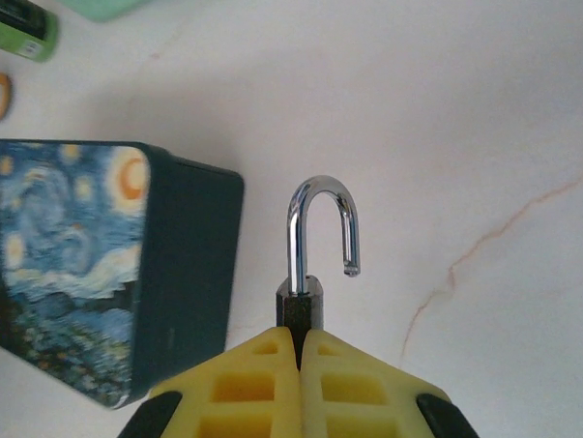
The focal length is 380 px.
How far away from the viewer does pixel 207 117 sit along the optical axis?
0.841ft

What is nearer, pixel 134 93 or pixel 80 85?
pixel 134 93

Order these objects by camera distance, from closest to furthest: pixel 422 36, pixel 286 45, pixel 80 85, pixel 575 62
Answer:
pixel 575 62
pixel 422 36
pixel 286 45
pixel 80 85

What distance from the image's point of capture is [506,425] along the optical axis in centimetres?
16.4

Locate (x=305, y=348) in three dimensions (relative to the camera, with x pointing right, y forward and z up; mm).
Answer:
(3, 81, -27)

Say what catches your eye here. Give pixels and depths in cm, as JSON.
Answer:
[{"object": "padlock", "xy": [301, 304], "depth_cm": 9.5}]

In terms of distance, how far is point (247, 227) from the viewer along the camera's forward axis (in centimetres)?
23.6

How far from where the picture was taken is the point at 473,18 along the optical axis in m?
0.177

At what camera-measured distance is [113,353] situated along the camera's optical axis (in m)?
0.180

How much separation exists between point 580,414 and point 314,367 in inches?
5.74

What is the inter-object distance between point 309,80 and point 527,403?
19.1 centimetres

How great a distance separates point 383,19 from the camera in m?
0.199

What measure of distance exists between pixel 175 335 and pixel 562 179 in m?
0.195

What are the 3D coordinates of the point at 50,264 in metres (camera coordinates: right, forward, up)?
(-0.132, 0.208, -0.025)

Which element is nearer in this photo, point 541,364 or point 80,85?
point 541,364

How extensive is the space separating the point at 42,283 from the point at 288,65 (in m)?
0.189

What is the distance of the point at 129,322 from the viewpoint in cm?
17.6

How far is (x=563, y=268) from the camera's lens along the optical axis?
15.6 centimetres
